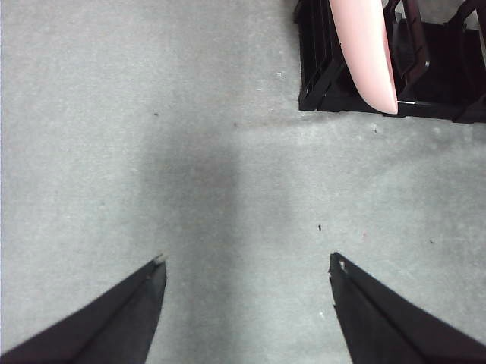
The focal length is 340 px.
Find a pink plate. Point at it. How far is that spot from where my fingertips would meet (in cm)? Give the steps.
Where the fingertips would meet: at (251, 264), depth ≈ 12.3 cm
Pink plate: at (364, 49), depth ≈ 21.9 cm
Forward = object depth - fingertip depth = 21.9 - 12.3 = 9.6 cm
Right of the fingertips ≈ 7.2 cm
Down from the fingertips ≈ -11.4 cm
Total distance = √(forward² + right² + down²) = √(9.6² + 7.2² + (-11.4)²) = 16.6 cm
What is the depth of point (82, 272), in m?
0.27
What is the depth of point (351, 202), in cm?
32.5
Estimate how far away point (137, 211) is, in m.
0.29
